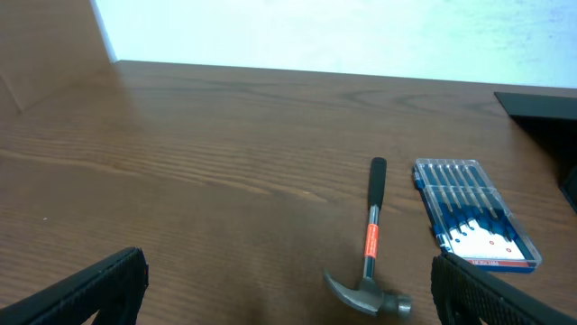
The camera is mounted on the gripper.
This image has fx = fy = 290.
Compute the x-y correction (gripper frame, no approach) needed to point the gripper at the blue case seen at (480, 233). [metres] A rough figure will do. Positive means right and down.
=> [0.17, 0.10]
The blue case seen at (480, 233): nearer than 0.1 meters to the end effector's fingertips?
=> No.
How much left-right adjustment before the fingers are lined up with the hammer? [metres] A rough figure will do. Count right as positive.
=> 0.06
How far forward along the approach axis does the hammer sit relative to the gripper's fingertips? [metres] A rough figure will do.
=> 0.08
